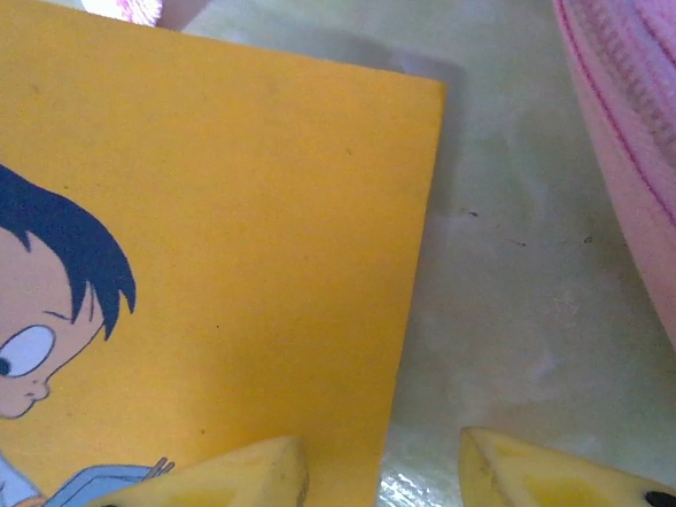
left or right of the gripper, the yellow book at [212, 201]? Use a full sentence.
Horizontally, the yellow book at [212, 201] is offset from the gripper to the left.
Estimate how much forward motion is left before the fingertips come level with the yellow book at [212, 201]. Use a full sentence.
The gripper's remaining advance to be level with the yellow book at [212, 201] is 11 millimeters.
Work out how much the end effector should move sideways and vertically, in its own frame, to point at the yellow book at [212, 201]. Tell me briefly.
Move 31 millimeters to the left and 50 millimeters up.
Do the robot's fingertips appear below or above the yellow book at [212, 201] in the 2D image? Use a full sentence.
In the 2D image, the robot's fingertips are below the yellow book at [212, 201].
